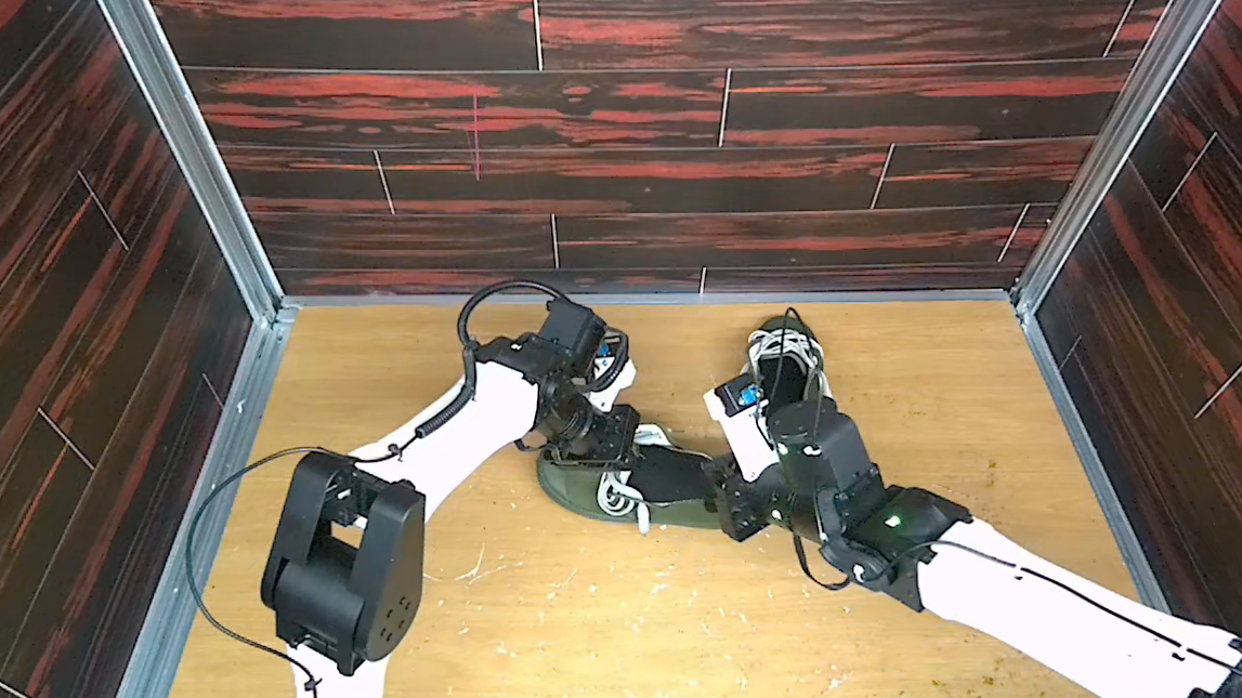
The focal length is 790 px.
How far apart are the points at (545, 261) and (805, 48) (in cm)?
47.2
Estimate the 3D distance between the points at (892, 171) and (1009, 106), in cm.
15.5
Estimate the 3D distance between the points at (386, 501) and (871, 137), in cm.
80.5
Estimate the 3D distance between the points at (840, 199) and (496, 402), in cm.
64.5
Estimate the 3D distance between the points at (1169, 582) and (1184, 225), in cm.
42.5
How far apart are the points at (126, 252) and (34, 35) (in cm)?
23.4
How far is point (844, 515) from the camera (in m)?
0.62
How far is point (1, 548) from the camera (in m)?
0.73
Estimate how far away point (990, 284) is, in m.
1.25
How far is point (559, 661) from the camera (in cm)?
87.9
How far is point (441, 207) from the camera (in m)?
1.11
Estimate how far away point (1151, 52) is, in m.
0.94
